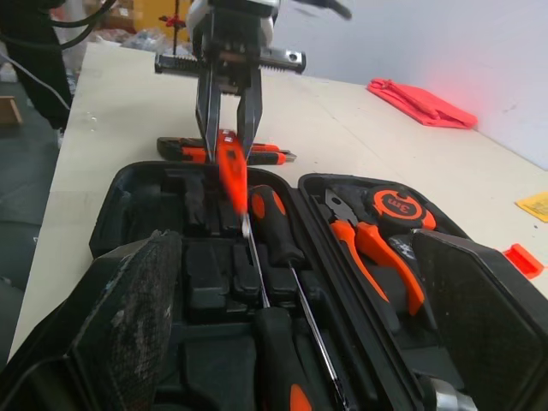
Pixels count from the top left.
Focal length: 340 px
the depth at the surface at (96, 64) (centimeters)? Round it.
52 cm
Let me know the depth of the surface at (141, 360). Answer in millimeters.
67 mm
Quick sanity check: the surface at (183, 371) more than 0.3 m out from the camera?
no
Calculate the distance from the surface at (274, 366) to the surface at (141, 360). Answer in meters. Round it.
0.11 m
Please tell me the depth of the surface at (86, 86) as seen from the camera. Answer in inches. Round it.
18 in
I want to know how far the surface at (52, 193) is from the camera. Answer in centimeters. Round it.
26 cm
